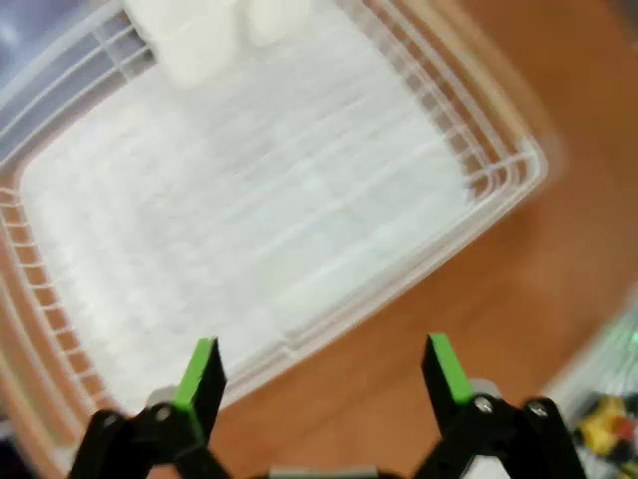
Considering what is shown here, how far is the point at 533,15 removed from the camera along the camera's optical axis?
40.3 cm

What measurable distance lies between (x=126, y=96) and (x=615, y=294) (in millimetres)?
678

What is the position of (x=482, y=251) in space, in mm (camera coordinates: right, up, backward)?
(178, -8, -364)

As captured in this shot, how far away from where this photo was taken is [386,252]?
35.3cm

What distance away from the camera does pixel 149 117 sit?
34.3 cm

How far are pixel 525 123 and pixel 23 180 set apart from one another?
24.25 inches

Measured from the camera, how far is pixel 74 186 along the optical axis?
329 mm

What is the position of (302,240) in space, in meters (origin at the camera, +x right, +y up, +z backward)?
(-0.015, 0.004, -0.346)

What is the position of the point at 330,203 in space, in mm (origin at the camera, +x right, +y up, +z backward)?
(12, 41, -351)

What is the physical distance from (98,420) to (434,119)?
393 mm

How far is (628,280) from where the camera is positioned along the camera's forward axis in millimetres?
388

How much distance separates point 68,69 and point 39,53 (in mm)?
81

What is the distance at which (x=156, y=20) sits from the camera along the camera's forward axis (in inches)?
8.89

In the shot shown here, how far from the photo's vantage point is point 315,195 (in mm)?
351

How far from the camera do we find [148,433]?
85 millimetres

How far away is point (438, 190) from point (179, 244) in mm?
268

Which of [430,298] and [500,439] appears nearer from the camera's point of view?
[500,439]

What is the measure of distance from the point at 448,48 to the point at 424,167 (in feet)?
0.55

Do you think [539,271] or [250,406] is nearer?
[250,406]

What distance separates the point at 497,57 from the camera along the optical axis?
0.39 meters
